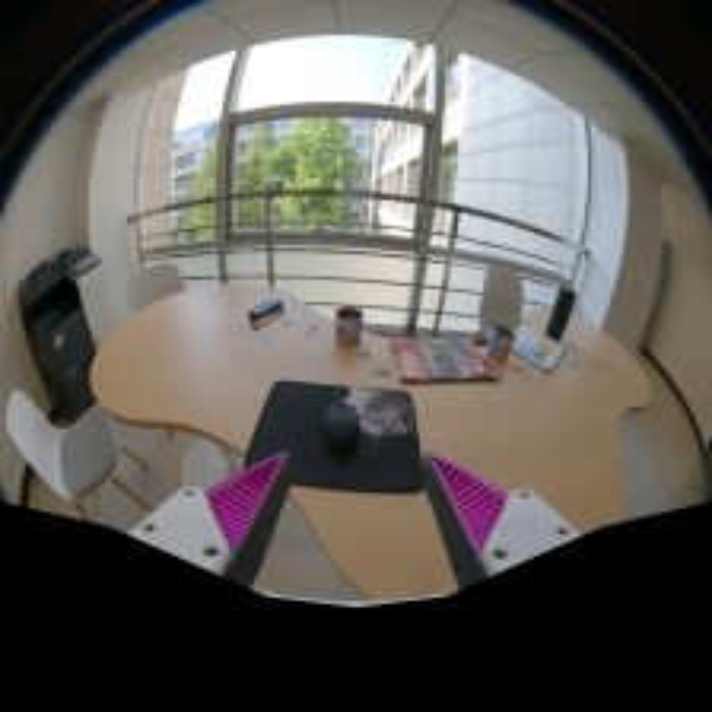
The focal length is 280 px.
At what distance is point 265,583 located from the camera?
76.7cm

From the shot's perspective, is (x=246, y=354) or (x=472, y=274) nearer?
(x=246, y=354)

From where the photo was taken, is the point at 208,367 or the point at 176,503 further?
the point at 208,367

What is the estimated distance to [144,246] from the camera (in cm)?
178.0

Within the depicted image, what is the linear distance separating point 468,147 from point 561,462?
2668 millimetres

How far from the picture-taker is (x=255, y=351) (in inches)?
27.47

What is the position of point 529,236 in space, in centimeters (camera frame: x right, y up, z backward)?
(144.3, 98.8, -183.4)

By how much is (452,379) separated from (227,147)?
2108mm

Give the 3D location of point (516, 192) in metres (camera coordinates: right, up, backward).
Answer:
(1.572, 1.599, -2.030)

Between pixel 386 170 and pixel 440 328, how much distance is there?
131.5 centimetres

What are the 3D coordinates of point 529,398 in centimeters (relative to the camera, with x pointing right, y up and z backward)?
(43.7, -11.1, -60.1)

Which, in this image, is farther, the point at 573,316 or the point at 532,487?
the point at 573,316

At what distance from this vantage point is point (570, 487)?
0.371 meters

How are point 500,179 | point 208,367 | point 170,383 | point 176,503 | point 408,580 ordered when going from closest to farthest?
point 176,503 < point 408,580 < point 170,383 < point 208,367 < point 500,179

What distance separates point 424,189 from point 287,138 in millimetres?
1046

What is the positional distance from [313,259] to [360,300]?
19.09 inches

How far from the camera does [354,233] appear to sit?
6.102 ft

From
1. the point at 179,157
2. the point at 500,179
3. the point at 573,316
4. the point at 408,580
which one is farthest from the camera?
the point at 500,179

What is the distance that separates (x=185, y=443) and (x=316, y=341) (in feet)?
3.548

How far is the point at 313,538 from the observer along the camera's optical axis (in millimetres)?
980

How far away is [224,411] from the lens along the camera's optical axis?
0.509 m

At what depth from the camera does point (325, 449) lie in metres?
0.458

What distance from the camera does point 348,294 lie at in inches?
82.15
